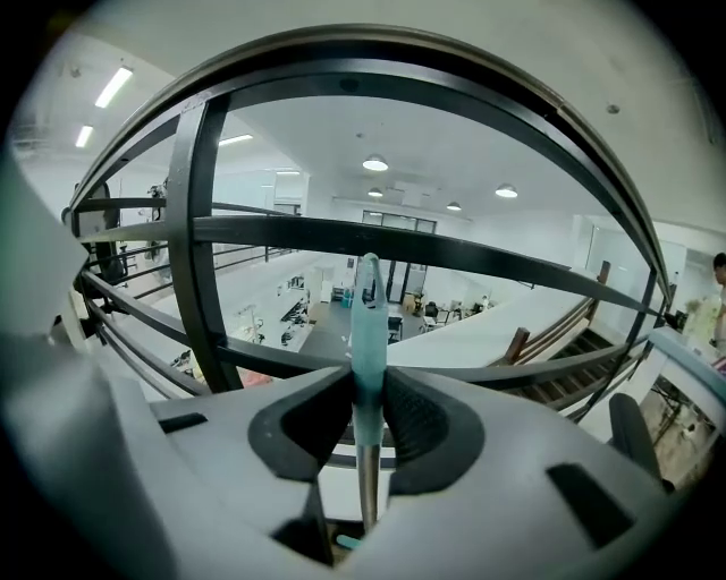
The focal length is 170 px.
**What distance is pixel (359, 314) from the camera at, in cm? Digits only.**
10.0

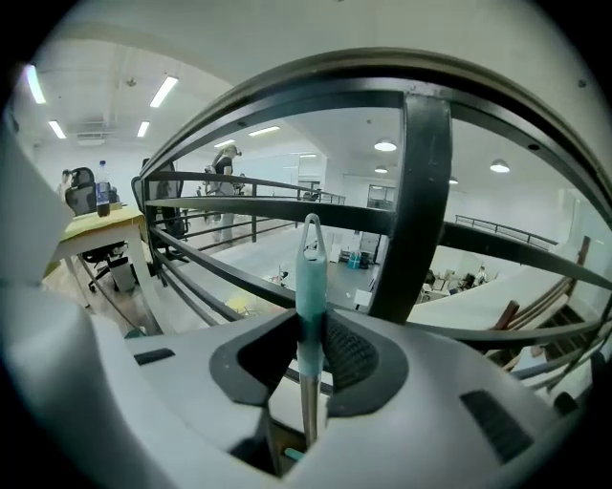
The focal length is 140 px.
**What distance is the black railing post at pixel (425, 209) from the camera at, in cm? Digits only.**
13.9

